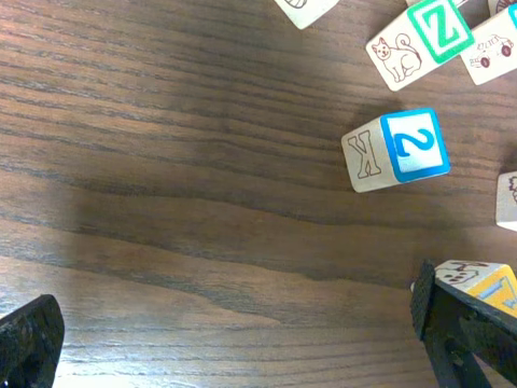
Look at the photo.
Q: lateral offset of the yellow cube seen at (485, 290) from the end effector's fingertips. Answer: Right: 11 centimeters
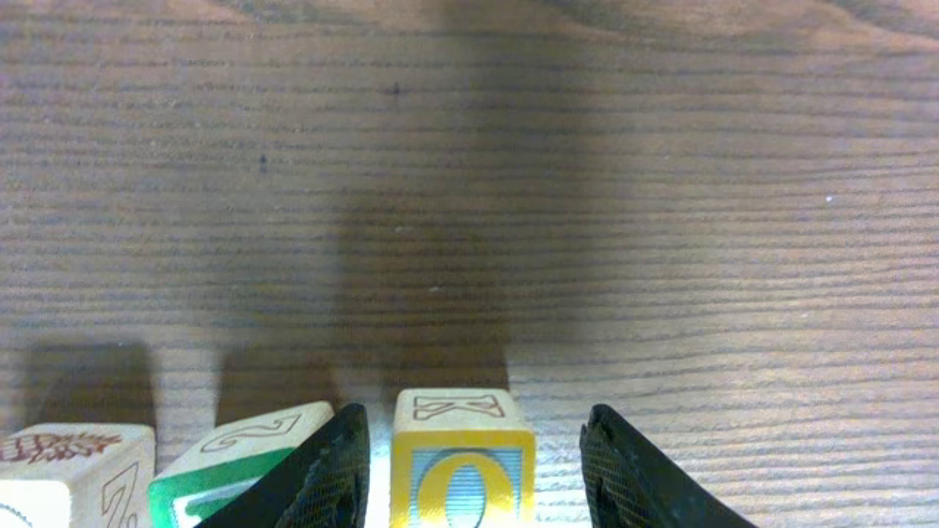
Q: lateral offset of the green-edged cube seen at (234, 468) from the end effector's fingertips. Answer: Left: 5 centimeters
